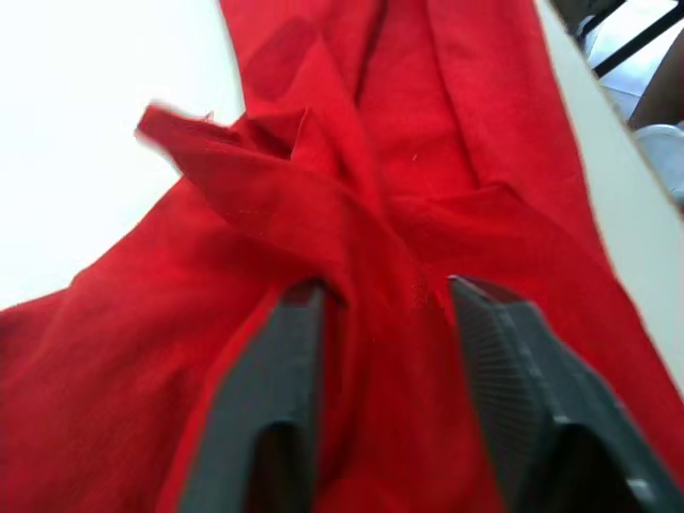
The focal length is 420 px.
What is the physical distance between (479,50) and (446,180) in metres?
0.078

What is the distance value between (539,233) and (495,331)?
71mm

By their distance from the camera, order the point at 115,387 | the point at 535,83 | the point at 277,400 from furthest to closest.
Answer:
the point at 535,83, the point at 115,387, the point at 277,400

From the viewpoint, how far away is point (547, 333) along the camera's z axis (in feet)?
0.230

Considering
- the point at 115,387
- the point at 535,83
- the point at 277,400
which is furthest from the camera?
the point at 535,83

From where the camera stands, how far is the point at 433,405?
3.54 inches

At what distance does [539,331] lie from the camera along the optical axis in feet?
0.231

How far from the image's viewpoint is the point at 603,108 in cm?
19.6

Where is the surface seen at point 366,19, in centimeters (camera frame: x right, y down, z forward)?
(1.1, -10.9, 19.2)

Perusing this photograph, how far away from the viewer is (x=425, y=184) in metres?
0.144

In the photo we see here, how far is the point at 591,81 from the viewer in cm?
20.6

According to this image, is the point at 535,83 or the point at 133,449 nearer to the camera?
the point at 133,449

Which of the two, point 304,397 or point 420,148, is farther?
point 420,148

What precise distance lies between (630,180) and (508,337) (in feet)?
0.472

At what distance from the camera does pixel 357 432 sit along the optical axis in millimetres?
91

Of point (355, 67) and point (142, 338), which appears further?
point (355, 67)

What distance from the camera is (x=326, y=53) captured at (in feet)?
0.562

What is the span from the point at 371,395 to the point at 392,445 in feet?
0.036

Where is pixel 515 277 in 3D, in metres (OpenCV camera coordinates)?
(0.050, 0.006, 0.122)

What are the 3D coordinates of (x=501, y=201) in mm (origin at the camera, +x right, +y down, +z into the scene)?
(52, -18, 138)

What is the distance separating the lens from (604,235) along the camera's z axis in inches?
6.20

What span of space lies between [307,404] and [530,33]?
19.9cm

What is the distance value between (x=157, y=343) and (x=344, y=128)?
0.299 ft
